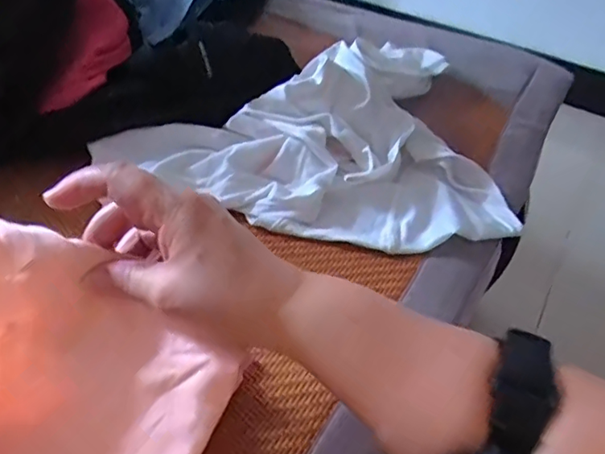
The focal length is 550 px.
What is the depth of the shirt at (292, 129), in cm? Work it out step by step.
Opposite edges: (87, 148), (514, 213)
Physical size ≈ 41.8 cm
Size in pixels = √((514 − 87)² + (213 − 148)²) = 432 px
Distance from the camera = focal length × physical size / size in pixels = 550 × 41.8 / 432 = 53.2 cm
